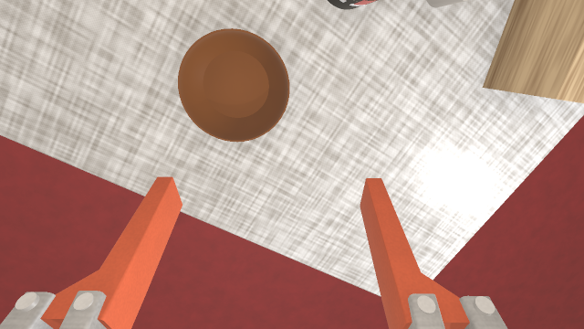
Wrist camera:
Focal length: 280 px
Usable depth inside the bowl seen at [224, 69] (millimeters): 25
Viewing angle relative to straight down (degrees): 23
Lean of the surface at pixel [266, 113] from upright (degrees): 35
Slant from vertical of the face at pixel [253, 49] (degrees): 38
